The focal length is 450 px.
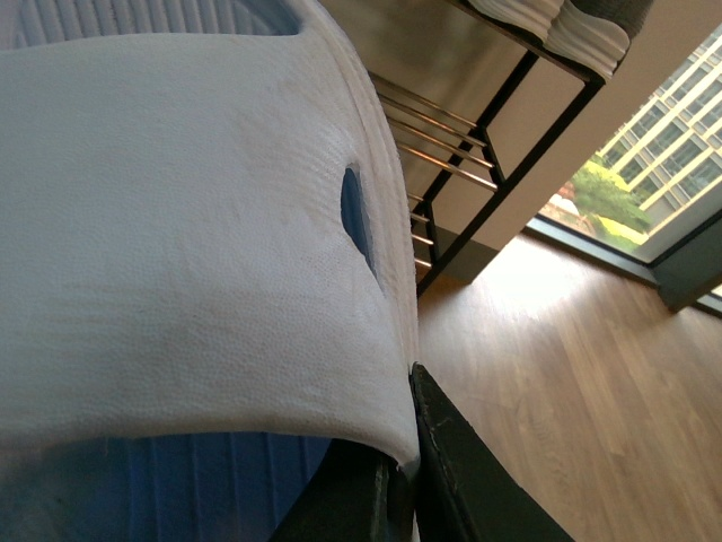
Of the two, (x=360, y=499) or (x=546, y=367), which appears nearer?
(x=360, y=499)

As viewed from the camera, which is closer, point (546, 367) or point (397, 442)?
point (397, 442)

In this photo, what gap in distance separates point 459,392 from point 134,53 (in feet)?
2.546

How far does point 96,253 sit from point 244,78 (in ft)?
0.137

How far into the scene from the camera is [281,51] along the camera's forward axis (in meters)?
0.091

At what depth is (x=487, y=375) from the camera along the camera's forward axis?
0.847 metres

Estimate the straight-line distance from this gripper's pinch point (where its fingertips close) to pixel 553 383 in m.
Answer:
0.932

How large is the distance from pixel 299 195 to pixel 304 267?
1.3 cm

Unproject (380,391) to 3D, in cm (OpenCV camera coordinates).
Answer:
(0.3, 1.8, 6.9)

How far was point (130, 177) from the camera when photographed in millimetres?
67

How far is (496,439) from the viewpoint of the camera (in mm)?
757

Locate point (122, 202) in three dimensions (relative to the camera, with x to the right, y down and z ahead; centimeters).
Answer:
(-3.5, -1.1, 6.5)

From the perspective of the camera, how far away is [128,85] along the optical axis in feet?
0.252

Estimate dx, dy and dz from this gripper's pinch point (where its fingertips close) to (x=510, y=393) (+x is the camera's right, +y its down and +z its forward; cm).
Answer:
(27.2, 19.8, 74.2)

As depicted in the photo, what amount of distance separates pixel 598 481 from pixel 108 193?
94.8 centimetres

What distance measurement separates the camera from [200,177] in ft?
0.224

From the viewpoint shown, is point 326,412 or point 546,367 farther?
point 546,367

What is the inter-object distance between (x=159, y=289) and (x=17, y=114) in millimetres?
42

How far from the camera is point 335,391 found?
64mm

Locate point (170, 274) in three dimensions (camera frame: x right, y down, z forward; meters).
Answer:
(-0.026, 0.000, 0.061)

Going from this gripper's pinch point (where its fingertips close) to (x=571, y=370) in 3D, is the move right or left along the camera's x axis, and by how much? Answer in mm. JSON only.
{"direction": "right", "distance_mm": 454}

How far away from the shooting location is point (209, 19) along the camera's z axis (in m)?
0.112

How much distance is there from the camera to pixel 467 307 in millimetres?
957

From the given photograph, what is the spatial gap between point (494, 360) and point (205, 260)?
2.909 ft

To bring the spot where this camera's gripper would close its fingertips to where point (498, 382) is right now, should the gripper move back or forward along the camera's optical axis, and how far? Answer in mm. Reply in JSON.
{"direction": "forward", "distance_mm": 748}
